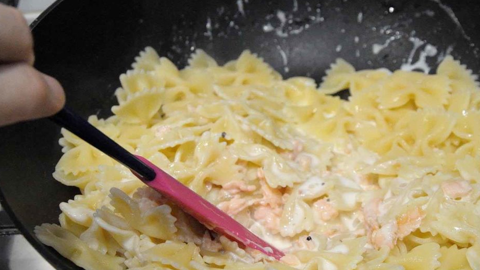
(1) Assess if the spatula handle seen at (x=100, y=142) is at a larger distance from the camera than point (x=476, y=78). (Y/N)
Solution: N.
(2) Looking at this photo, what's the depth of the pink spatula seen at (x=164, y=185) (centimetres)? Round it.
Solution: 43
(3) From the camera, how far is point (x=457, y=60) (centimetres)? Round it.
Solution: 54
(4) What's the camera's distance to point (x=407, y=81) (centimetres)? Round it.
Solution: 53
(5) Give me the range from the camera to point (x=402, y=100). Answer in centimetres. Round it.
Solution: 53
